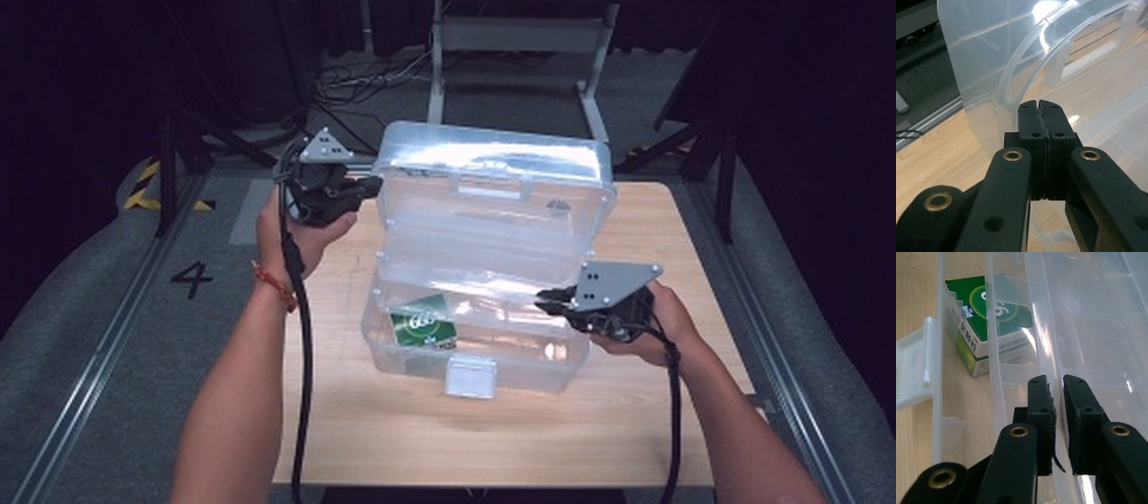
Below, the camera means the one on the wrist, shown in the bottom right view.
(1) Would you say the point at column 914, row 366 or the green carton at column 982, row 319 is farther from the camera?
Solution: The green carton at column 982, row 319.
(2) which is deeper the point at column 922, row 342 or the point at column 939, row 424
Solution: The point at column 922, row 342.
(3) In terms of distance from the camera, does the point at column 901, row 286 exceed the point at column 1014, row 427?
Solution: Yes.
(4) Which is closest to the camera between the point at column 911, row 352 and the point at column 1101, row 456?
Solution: The point at column 1101, row 456.
